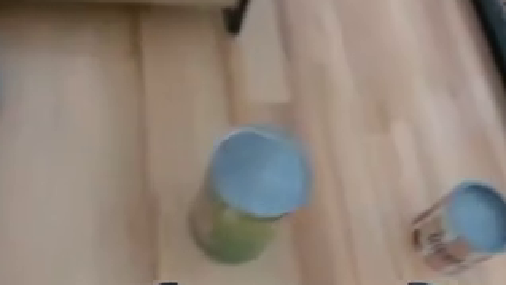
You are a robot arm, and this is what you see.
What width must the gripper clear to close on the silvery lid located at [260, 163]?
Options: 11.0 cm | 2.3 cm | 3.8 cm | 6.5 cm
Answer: 6.5 cm
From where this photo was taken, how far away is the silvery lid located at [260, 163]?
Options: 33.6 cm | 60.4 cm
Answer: 33.6 cm
